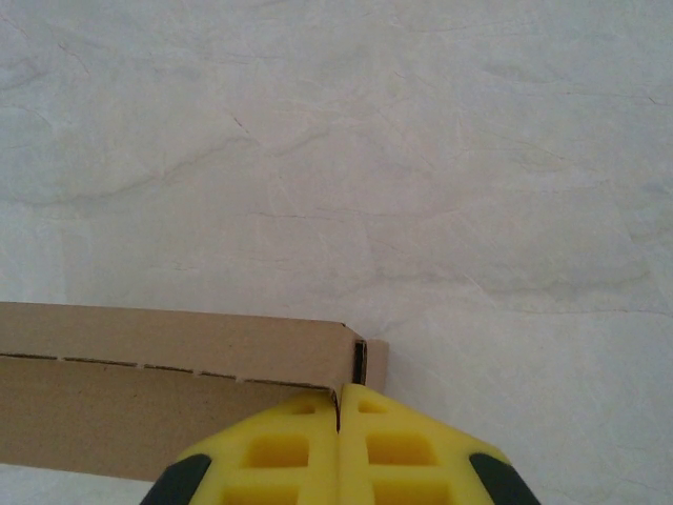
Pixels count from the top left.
Question: I want the one farther from the camera, point (x=301, y=462) or point (x=425, y=146). Use a full sentence.
Answer: Of point (x=301, y=462) and point (x=425, y=146), the one with the larger depth is point (x=425, y=146).

Question: How far back from the lens is point (x=472, y=444)? Use a full sentence.
Answer: Looking through the camera, point (x=472, y=444) is about 6.6 cm away.

Question: How far into the scene is point (x=49, y=170), counting from the camera? Use a full sentence.
Answer: The depth of point (x=49, y=170) is 32.2 cm.

